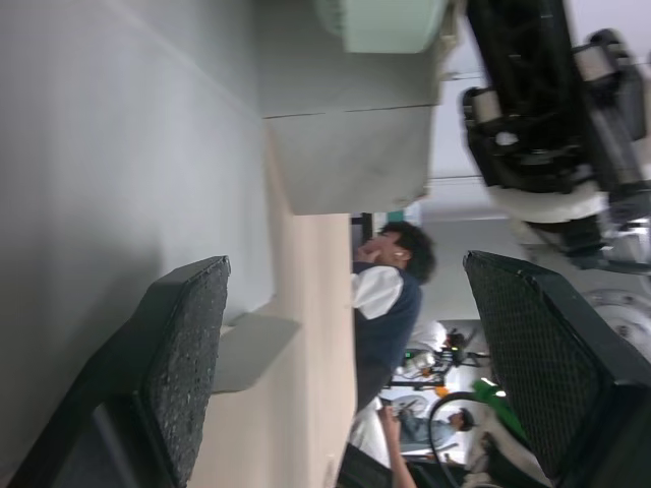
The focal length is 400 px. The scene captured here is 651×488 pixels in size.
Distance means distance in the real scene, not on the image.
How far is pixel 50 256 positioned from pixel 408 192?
0.195 meters

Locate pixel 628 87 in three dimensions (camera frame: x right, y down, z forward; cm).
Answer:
(9.8, -5.0, 12.8)

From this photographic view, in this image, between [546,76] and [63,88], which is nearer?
[63,88]

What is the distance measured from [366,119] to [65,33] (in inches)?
5.82

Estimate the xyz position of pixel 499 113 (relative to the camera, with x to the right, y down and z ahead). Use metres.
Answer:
(0.071, -0.053, 0.163)

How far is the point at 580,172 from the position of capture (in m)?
0.162

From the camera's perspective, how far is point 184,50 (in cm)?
11.5

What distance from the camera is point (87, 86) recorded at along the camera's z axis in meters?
0.078

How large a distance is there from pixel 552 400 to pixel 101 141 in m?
0.097

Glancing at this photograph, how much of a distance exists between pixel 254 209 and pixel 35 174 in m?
0.114

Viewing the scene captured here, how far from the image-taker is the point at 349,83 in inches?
7.47

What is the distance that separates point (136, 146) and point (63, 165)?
0.022 m

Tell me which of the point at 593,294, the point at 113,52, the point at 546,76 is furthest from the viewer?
the point at 593,294

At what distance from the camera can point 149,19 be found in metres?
0.098

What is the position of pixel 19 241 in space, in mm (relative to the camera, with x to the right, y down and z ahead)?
(-49, 0, 63)

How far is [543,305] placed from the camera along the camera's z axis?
69mm

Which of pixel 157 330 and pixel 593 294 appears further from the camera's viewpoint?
pixel 593 294

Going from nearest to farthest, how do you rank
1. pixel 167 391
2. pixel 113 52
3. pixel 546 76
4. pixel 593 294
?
pixel 167 391
pixel 113 52
pixel 546 76
pixel 593 294

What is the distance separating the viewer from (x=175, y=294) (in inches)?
2.82

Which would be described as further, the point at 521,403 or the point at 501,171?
the point at 501,171

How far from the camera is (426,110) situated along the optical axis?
192 millimetres

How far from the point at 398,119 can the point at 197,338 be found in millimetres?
158

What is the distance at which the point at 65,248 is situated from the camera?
2.81 inches
